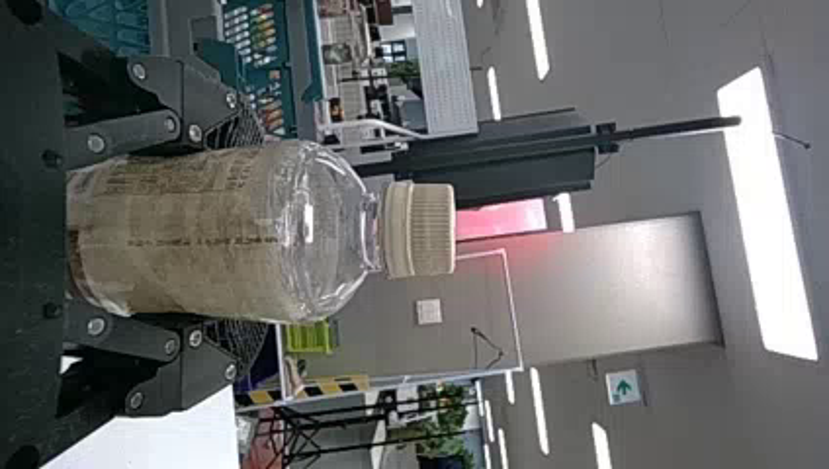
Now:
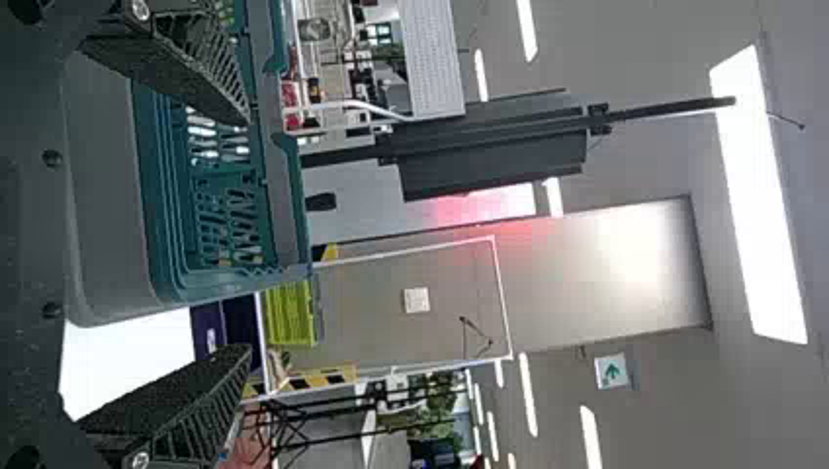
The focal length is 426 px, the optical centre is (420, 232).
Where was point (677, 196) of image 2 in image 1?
[686, 212]
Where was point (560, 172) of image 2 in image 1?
[568, 188]
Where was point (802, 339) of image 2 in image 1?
[812, 355]
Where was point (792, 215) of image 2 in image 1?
[800, 232]
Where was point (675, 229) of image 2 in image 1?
[685, 245]
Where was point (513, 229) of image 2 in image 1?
[523, 243]
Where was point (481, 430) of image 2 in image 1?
[492, 448]
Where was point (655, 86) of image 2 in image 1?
[665, 105]
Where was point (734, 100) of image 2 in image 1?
[739, 120]
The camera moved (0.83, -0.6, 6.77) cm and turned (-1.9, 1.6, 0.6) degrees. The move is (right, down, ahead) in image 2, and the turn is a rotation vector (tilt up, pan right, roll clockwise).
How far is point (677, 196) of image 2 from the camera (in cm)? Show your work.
In image 1: (686, 212)
Lens distortion: small
Corrected for the turn = (686, 212) rotated by (1.9, -1.6, -0.6) degrees = (670, 196)
Shift in x = 670 - 677 = -7 px, too small to triangulate
Estimated depth: about 234.2 cm
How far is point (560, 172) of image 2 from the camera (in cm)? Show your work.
In image 1: (568, 188)
Lens distortion: small
Corrected for the turn = (568, 188) rotated by (1.9, -1.6, -0.6) degrees = (555, 173)
Shift in x = 555 - 560 = -5 px, too small to triangulate
Estimated depth: about 164.5 cm
